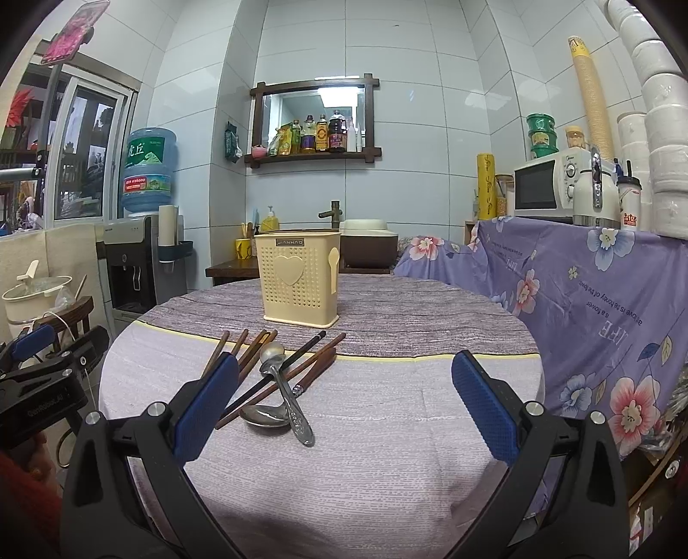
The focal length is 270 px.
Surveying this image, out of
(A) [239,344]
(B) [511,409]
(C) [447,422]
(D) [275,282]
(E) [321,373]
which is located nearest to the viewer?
(B) [511,409]

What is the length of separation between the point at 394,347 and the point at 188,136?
4.324 ft

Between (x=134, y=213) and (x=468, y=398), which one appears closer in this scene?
(x=468, y=398)

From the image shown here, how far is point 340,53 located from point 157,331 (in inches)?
69.08

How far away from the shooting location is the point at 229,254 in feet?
4.230

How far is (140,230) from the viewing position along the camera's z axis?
81.1cm

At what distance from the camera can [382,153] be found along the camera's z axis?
1.359 meters

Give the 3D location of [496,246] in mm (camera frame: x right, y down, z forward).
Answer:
(667, -136, 1019)

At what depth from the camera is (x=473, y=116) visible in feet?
4.141

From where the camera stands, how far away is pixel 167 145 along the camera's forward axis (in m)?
0.891

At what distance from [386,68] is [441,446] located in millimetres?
1781

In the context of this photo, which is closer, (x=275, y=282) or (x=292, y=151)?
(x=275, y=282)

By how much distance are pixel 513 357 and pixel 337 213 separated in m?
1.180

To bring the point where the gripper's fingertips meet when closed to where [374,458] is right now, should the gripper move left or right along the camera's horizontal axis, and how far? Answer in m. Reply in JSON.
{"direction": "right", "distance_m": 0.021}

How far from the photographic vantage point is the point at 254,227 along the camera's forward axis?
4.657 feet

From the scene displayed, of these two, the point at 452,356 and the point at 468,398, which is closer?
the point at 468,398

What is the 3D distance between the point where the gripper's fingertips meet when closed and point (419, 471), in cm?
11.9

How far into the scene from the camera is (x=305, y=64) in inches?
49.42

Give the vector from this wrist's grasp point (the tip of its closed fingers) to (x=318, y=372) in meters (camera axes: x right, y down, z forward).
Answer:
(-0.032, 0.075, 0.167)

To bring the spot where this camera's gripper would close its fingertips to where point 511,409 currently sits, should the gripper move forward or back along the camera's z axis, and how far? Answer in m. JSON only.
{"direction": "back", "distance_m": 0.066}

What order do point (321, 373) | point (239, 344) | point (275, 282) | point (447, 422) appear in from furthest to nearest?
point (275, 282) > point (239, 344) > point (321, 373) > point (447, 422)

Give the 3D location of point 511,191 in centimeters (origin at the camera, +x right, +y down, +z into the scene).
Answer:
(79.7, -40.8, 103.6)

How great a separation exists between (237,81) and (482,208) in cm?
151.5

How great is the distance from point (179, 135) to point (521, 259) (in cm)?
162.6

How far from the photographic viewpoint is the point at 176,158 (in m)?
1.017

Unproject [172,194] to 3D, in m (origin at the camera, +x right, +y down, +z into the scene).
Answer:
(-0.852, -0.411, 1.060)

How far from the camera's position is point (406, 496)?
5.01 inches
